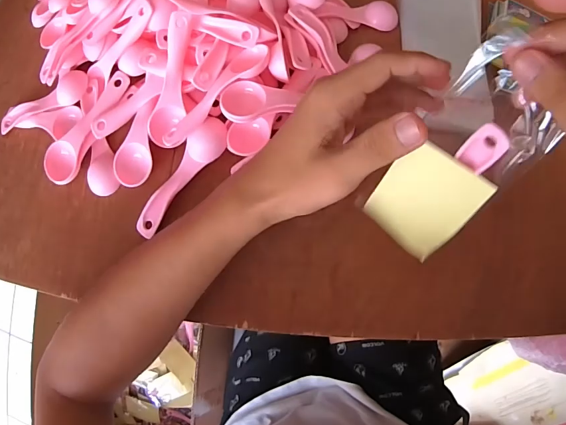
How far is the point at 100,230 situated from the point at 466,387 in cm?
110.2

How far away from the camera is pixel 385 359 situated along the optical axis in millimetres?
453

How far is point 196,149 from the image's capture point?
1.090ft

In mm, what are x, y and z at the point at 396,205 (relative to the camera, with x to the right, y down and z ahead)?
(73, -4, 258)

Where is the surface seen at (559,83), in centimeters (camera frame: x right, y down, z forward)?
(12.3, -5.9, 14.9)

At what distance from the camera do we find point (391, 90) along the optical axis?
263mm

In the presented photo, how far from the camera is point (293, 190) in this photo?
0.23 meters

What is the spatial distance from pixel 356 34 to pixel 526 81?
0.796ft

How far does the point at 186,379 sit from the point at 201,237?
0.76 meters

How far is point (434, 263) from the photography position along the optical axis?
0.33 meters

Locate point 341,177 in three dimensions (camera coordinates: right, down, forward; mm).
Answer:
(30, -18, 211)

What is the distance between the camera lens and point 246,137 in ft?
1.08

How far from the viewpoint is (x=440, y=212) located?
24.5cm

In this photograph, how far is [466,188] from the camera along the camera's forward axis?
8.66 inches

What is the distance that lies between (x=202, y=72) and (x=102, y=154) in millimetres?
118

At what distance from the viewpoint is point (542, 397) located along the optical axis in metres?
0.89

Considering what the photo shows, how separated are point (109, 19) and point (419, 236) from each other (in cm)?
31.9
